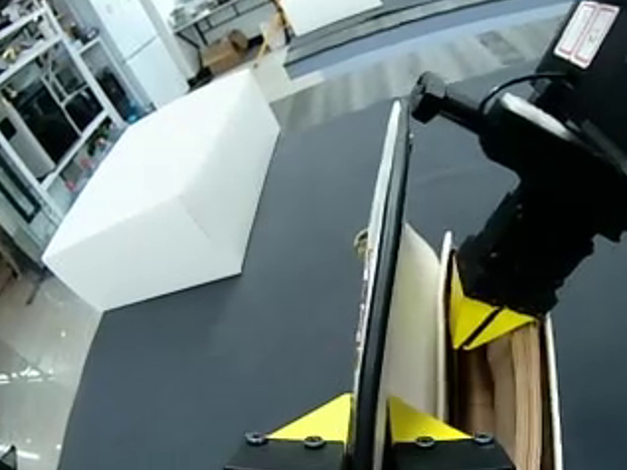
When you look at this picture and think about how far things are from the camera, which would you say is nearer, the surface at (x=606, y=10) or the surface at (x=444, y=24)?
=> surface at (x=606, y=10)
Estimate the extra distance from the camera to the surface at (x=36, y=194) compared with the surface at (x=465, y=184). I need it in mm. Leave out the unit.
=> 2310
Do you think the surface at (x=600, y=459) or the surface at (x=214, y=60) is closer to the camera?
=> surface at (x=600, y=459)
